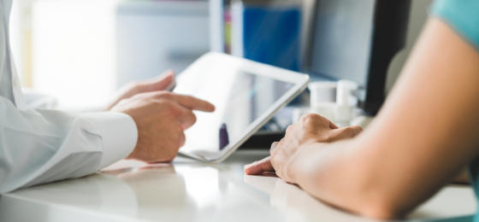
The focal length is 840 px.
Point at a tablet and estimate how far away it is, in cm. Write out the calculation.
Location: (233, 102)
Opposite edges: (179, 151), (285, 69)
Span in the image = sqrt((285 - 179)**2 + (151 - 69)**2) = 134 px
Physical span ~ 23.4 cm
Depth = focal length * physical span / span in the image = 840 * 23.4 / 134 = 146.7 cm
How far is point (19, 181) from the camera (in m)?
1.182
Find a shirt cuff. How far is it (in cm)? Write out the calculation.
Location: (114, 135)
Opposite edges: (105, 112), (122, 158)
Span in the image = sqrt((122 - 105)**2 + (158 - 112)**2) = 49 px
Physical span ~ 7.8 cm
Depth = focal length * physical span / span in the image = 840 * 7.8 / 49 = 133.7 cm
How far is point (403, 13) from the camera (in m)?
1.619
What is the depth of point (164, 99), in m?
1.430
